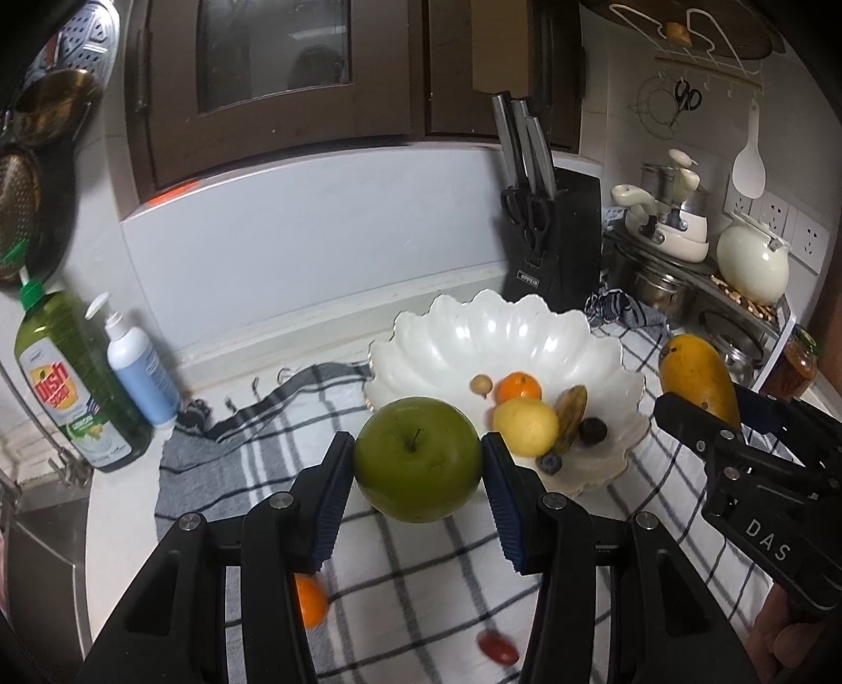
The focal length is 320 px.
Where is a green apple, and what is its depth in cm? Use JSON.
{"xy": [418, 459], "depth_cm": 10.0}
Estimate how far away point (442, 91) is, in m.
0.354
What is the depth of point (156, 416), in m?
0.299
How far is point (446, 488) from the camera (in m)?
0.097
